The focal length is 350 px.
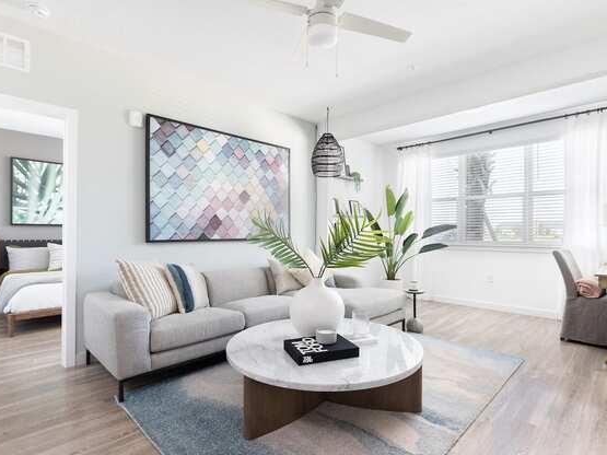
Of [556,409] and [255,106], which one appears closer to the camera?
[556,409]

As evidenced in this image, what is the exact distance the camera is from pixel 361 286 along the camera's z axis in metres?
3.96

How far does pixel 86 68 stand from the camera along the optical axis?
9.51 ft

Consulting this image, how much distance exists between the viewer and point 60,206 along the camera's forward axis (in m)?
5.48

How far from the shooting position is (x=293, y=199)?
4.56m

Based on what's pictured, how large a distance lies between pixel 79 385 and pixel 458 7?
3690 millimetres

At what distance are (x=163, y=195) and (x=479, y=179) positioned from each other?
14.1 feet

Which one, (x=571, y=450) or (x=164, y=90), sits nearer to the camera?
(x=571, y=450)

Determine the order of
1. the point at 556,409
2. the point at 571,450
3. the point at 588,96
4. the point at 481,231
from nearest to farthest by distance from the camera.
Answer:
the point at 571,450
the point at 556,409
the point at 588,96
the point at 481,231

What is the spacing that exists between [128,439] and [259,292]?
6.24ft

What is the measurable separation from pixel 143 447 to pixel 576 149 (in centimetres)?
514

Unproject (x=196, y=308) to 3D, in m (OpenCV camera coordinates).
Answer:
(-0.89, 0.68, 2.89)

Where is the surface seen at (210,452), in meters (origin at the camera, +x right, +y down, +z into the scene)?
(-0.45, 1.08, 1.67)

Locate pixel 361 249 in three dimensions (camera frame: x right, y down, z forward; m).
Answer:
(0.35, 0.14, 2.10)

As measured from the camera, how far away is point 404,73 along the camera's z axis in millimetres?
3350

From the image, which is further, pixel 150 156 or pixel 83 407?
pixel 150 156

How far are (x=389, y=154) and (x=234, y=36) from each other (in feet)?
12.4

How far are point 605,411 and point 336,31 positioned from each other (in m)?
2.69

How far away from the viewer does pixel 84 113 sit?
2890 millimetres

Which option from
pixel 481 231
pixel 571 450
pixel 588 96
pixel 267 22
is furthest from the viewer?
pixel 481 231

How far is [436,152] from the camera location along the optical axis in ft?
17.8

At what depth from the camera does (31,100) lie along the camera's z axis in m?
2.65

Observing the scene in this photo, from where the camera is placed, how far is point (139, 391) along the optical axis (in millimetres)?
2327
